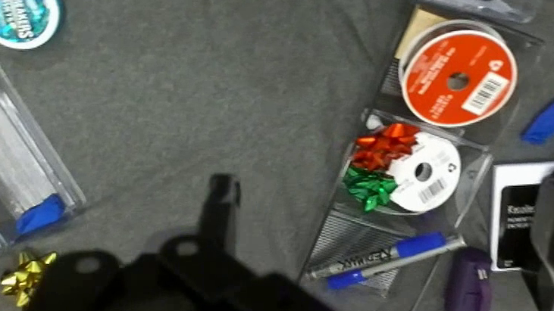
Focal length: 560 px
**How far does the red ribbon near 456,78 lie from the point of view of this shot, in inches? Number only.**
19.8

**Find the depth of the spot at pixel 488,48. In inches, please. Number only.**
19.0

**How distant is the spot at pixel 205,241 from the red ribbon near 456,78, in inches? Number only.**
17.1

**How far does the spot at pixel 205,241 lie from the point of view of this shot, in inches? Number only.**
4.7

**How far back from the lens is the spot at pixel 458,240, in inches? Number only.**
23.0

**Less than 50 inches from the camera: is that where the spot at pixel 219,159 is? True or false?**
True.

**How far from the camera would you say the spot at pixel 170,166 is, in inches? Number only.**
23.4

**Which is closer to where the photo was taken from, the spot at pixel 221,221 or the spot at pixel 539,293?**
spot at pixel 221,221

